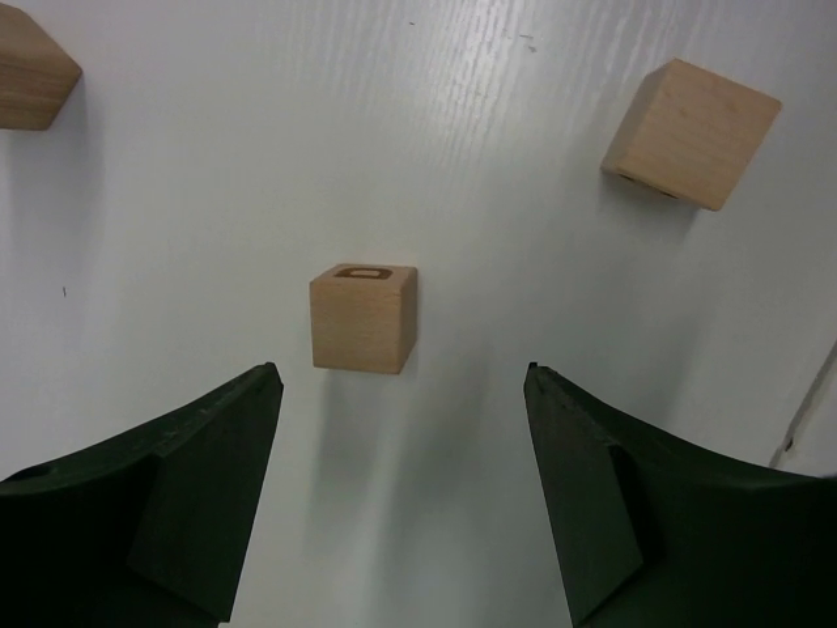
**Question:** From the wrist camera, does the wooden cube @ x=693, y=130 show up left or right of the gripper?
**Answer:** right

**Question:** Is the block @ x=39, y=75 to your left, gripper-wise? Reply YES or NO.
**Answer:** YES.

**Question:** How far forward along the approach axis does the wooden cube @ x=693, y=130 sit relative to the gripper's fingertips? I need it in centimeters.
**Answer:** 3.7

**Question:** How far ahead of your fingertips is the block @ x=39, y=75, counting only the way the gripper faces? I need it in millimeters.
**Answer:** 91

